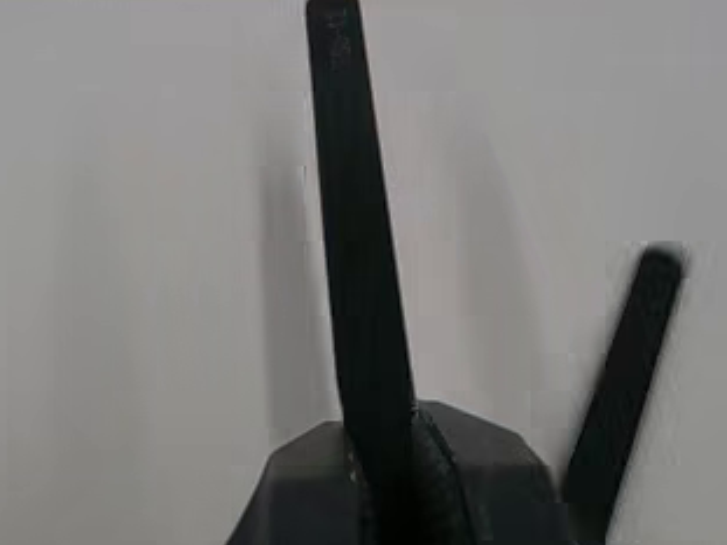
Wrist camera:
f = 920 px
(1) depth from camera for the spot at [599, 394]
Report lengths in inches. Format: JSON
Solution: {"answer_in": 5.9}
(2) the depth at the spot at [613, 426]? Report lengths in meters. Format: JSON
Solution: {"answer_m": 0.145}
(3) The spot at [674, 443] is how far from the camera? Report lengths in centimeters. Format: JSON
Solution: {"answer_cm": 14.6}
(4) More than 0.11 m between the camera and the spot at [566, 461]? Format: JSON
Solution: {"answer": true}
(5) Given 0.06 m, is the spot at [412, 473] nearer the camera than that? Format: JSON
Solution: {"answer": false}
